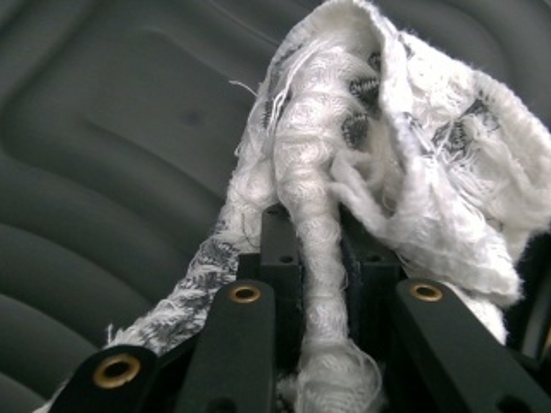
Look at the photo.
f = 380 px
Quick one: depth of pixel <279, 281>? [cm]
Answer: It's about 7.7cm away.
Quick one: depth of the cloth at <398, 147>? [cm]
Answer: It's about 8.7cm away.
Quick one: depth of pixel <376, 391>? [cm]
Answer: It's about 7.5cm away.
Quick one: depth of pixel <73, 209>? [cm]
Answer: It's about 25.2cm away.
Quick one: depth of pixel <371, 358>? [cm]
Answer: It's about 7.8cm away.
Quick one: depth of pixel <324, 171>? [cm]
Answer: It's about 9.5cm away.
